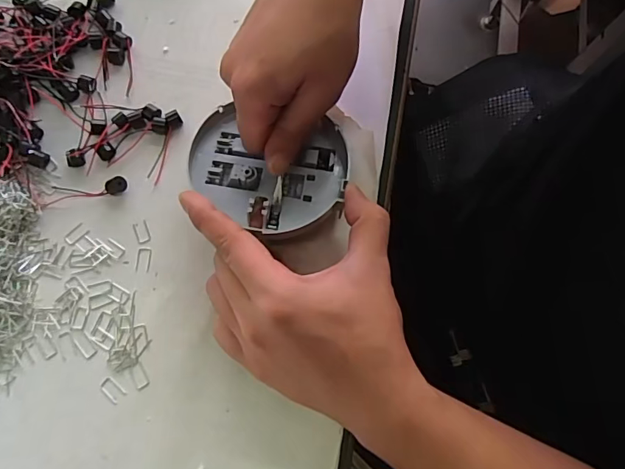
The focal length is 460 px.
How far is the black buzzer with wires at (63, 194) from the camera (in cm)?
31.6
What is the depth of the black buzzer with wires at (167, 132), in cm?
32.6
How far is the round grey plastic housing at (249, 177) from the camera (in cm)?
29.7
